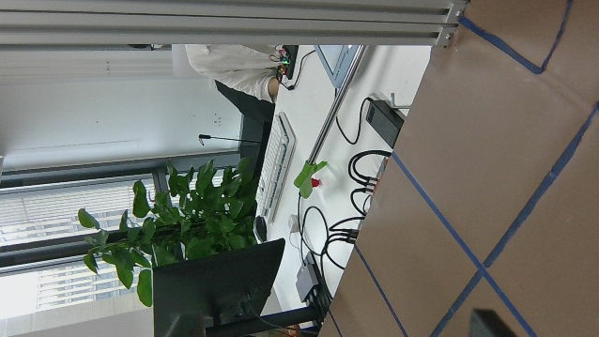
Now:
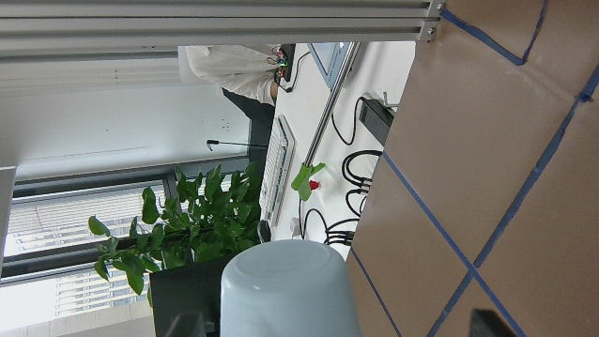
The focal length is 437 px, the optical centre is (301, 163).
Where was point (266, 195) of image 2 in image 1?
[263, 192]
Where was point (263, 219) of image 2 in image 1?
[259, 215]
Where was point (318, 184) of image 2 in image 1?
[319, 182]
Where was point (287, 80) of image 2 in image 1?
[289, 78]
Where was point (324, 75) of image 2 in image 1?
[330, 75]
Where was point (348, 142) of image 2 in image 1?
[352, 141]
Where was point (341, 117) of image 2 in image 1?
[346, 117]
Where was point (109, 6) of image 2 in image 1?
[144, 4]
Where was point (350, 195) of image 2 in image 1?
[355, 194]
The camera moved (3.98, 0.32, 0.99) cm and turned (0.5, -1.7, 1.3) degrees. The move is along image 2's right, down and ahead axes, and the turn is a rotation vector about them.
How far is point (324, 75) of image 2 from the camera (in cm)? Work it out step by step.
Match in image 1: (330, 75)
Lens distortion: small
Corrected for the turn = (330, 75) rotated by (-0.5, 1.7, -1.3) degrees = (341, 78)
Shift in x = 341 − 324 = 17 px
Pixels from centre = 341 − 301 = 40 px
Depth = (focal length × move right − pixels from centre × move ahead) ÷ shift = (437 × 3.98 − 40 × 0.99) ÷ 17 = (1739.26 − 39.6) ÷ 17 = 1699.66 ÷ 17 = 100.0 cm
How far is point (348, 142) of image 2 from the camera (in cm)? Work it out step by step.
Match in image 1: (352, 141)
Lens distortion: small
Corrected for the turn = (352, 141) rotated by (-0.5, 1.7, -1.3) degrees = (365, 143)
Shift in x = 365 − 348 = 17 px
Pixels from centre = 365 − 301 = 64 px
Depth = (focal length × move right − pixels from centre × move ahead) ÷ shift = (437 × 3.98 − 64 × 0.99) ÷ 17 = (1739.26 − 63.36) ÷ 17 = 1675.9 ÷ 17 = 98.6 cm
